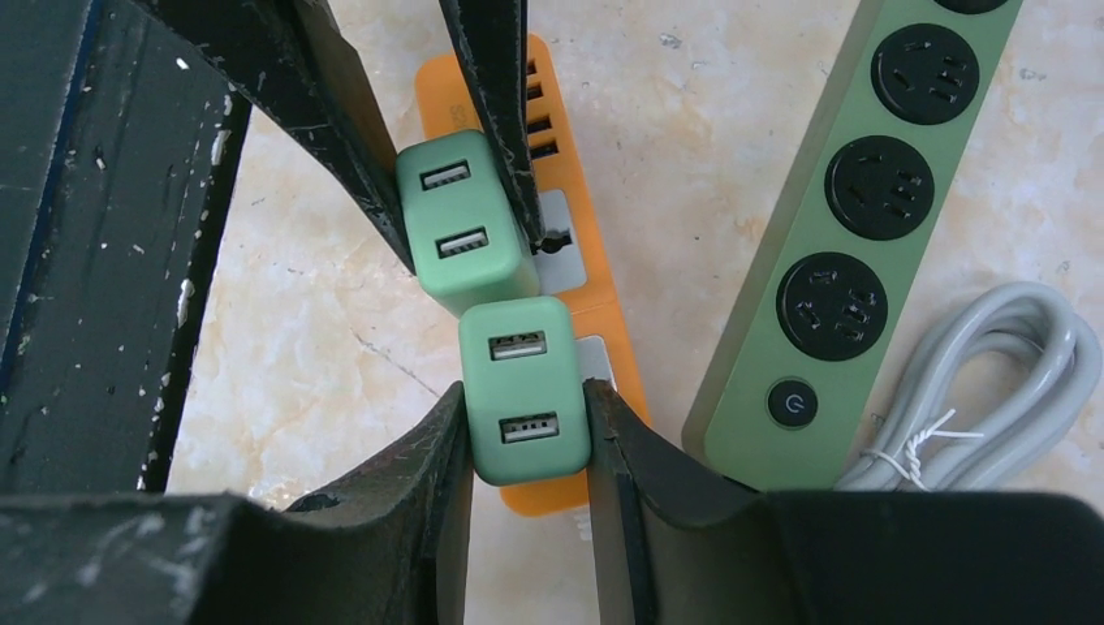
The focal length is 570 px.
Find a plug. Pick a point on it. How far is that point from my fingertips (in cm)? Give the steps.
Where the fingertips would meet: at (537, 394), depth ≈ 14.9 cm
Plug: at (469, 246), depth ≈ 13.4 cm
Ahead = object depth - fingertip depth = 13.4 - 14.9 = -1.5 cm
Right of the fingertips ≈ -1.6 cm
Down from the fingertips ≈ -3.7 cm
Straight-line distance = √(ahead² + right² + down²) = √((-1.5)² + (-1.6)² + (-3.7)²) = 4.3 cm
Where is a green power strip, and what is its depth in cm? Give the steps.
Position in the image: (772, 423)
Edge pixels: (779, 202), (921, 257)
Size in the image = √((921 - 779)² + (257 - 202)²) = 152 px
Actual size ≈ 5.0 cm
Distance = focal length × actual size / size in the image = 570 × 5.0 / 152 = 18.8 cm
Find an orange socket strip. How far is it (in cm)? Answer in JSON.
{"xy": [431, 90], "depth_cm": 19.0}
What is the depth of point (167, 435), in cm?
21.4
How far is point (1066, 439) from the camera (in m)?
0.208
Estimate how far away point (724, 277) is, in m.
0.217
